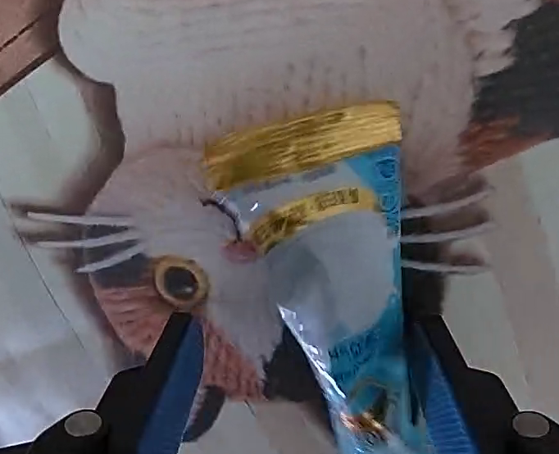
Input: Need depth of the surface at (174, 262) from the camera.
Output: 13.8 cm.
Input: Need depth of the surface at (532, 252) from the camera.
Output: 12.4 cm.
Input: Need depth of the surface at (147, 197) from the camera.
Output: 13.2 cm.
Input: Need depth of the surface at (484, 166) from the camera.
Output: 11.8 cm.
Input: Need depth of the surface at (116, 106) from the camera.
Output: 12.8 cm.
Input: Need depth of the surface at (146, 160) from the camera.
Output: 12.9 cm.
